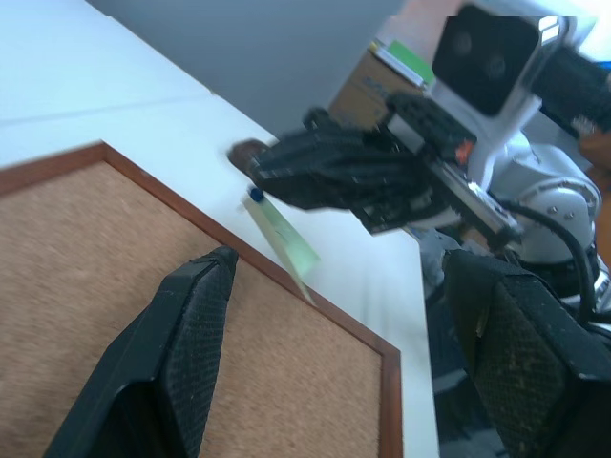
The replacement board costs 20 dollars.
the spot at (194, 415) or the spot at (291, 234) nearer to camera
the spot at (194, 415)
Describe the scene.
A brown-framed, cork-like board lies on a white table, with a pale green piece of paper at its edge. A robot arm with a black gripper reaches in from the right, its tip by a small blue item at the paper. Two dark gripper fingers rise from the bottom of the view, and a cardboard box sits in the background.
Need depth of the spot at (23, 334) from the camera. [cm]
approximately 15.9 centimetres
Say the depth of the blue pushpin at (254, 195). [cm]
approximately 13.6 centimetres
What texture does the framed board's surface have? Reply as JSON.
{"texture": "speckled, cork-like"}
which is nearer, the spot at (510, 425) or the spot at (429, 146)
the spot at (510, 425)
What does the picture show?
A robot gripper is reaching toward a pale green paper and a small blue item at the edge of a framed cork-like board on a white table.
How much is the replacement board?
The replacement board costs 20 dollars.
